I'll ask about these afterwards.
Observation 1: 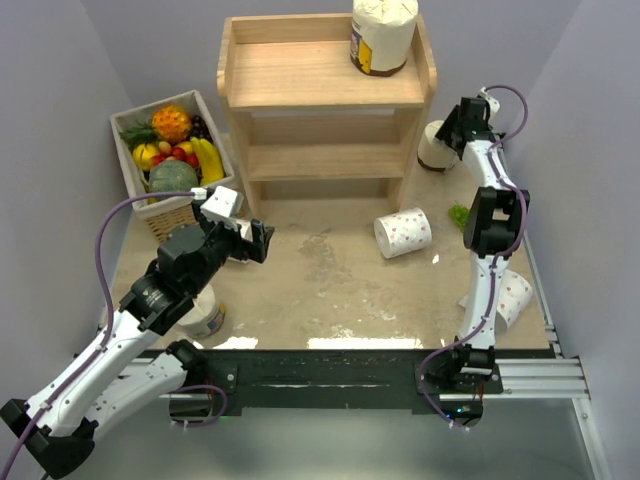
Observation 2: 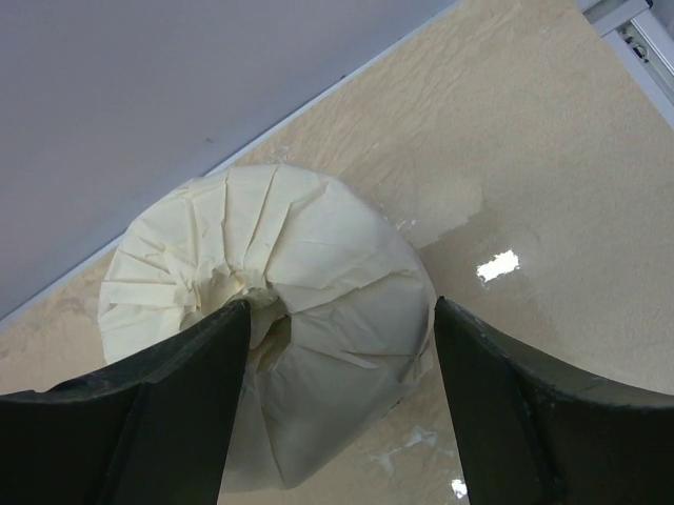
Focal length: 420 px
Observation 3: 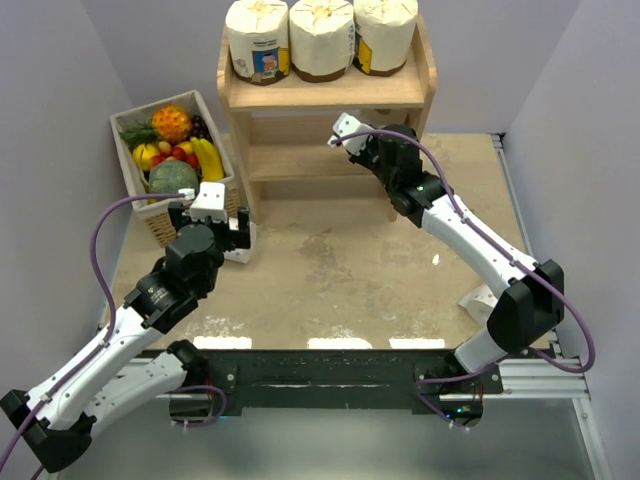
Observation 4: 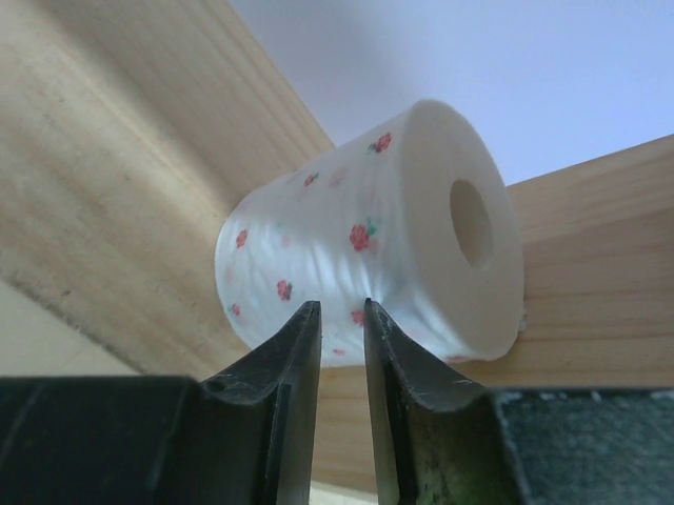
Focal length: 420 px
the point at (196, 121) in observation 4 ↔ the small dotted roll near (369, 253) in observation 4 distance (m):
0.132
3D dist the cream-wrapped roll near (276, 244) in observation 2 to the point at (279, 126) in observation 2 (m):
0.155
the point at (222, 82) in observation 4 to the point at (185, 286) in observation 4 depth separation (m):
0.040
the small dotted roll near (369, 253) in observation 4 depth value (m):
0.146
